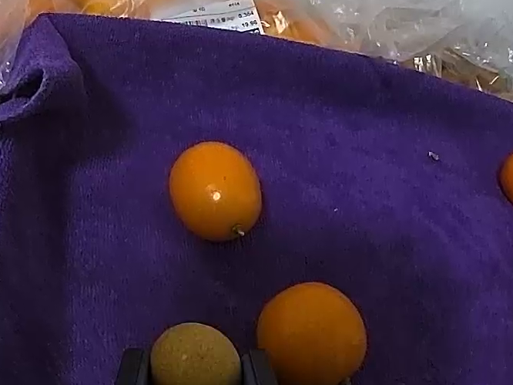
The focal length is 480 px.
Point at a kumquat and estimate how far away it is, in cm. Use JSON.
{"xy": [216, 190], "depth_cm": 15.8}
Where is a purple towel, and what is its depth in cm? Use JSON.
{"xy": [65, 248], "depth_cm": 15.8}
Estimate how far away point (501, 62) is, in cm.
24.2
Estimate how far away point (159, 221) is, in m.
0.174
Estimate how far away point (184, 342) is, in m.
0.113
